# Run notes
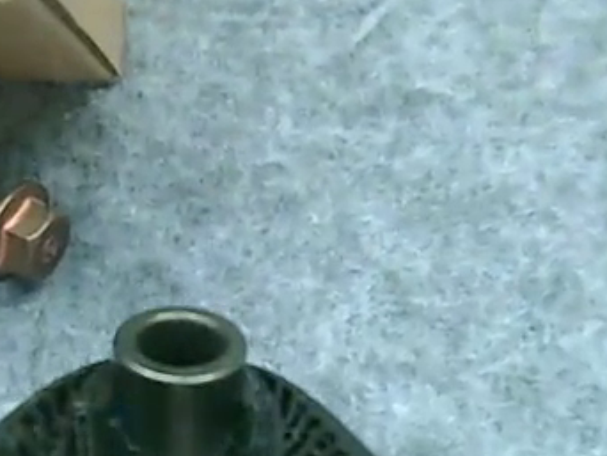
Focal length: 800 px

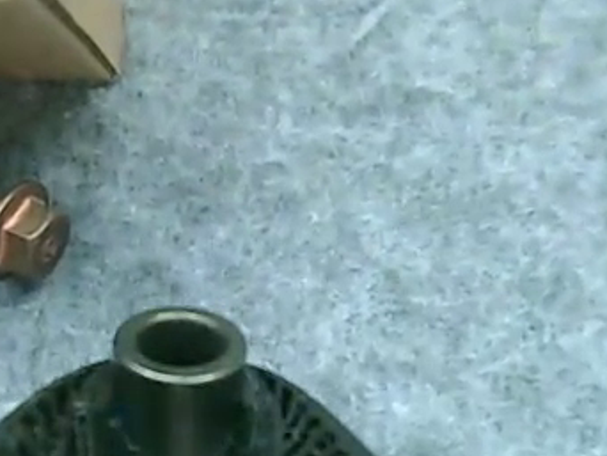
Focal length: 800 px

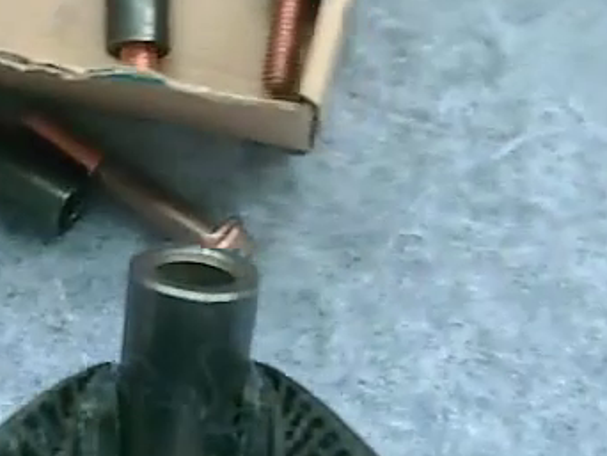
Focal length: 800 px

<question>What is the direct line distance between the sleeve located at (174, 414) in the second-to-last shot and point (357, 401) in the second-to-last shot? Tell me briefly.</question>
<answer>Somewhere around 55mm.</answer>
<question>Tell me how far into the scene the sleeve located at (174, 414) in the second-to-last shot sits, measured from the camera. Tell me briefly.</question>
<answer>It's about 106mm away.</answer>
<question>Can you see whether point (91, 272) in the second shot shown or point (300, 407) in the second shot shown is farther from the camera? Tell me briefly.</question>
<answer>Point (91, 272) in the second shot shown, by depth.</answer>
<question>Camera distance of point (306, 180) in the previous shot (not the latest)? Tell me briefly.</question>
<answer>Estimated at 157mm.</answer>
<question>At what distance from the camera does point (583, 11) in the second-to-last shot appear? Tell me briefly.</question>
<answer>Point (583, 11) in the second-to-last shot sits about 157mm away.</answer>
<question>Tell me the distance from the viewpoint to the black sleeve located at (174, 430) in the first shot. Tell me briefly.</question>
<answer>The black sleeve located at (174, 430) in the first shot sits about 107mm away.</answer>
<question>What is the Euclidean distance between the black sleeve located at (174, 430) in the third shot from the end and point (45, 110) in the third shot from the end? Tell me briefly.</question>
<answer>That's roughly 82mm.</answer>
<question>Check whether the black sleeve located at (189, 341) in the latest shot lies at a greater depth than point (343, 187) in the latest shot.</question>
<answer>No</answer>
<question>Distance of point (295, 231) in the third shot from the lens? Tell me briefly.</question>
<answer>Roughly 216mm from the viewpoint.</answer>
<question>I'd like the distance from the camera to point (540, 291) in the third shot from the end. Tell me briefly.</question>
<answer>Point (540, 291) in the third shot from the end sits about 154mm away.</answer>
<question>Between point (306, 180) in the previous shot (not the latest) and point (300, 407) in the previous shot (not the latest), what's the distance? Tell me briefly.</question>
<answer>Straight line: 54mm.</answer>
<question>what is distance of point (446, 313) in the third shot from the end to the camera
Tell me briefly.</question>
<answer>I'd say 154mm.</answer>
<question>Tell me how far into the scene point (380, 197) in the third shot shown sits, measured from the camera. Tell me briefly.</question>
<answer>It's about 217mm away.</answer>
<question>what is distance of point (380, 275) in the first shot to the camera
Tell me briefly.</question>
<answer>Approximately 155mm.</answer>
